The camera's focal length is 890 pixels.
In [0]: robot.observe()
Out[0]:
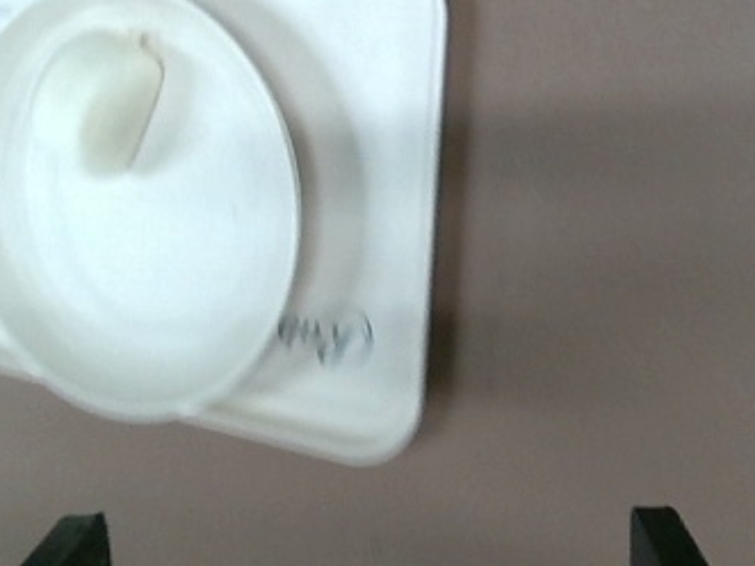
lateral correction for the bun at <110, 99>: left
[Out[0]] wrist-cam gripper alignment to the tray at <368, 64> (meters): left: 0.012, up: 0.093
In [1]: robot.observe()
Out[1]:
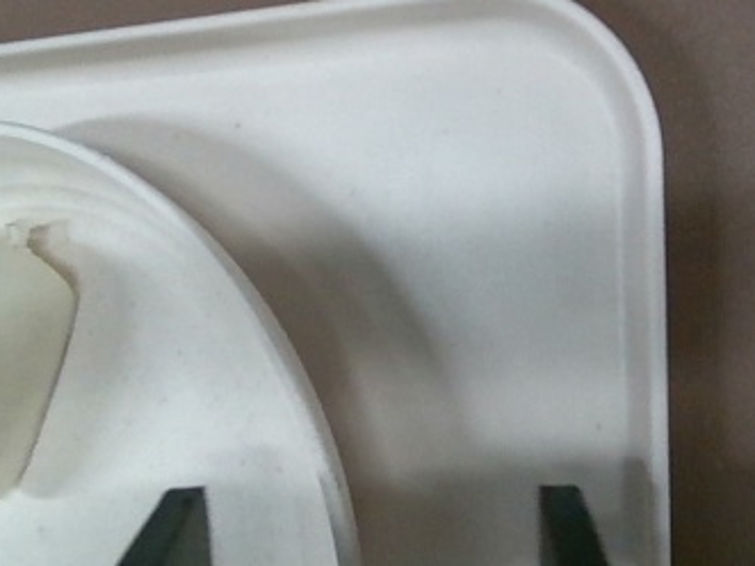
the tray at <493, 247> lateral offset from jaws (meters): right: 0.023
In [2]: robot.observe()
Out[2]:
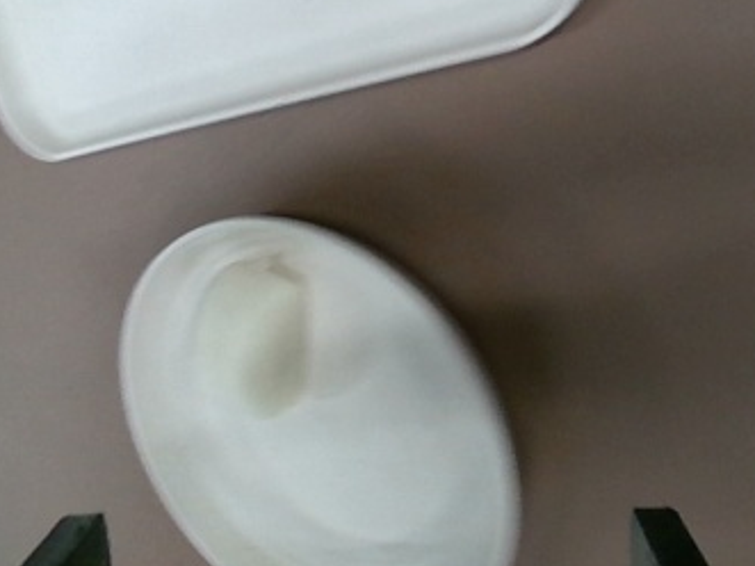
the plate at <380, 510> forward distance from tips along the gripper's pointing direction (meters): 0.190
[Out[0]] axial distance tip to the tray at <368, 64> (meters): 0.206
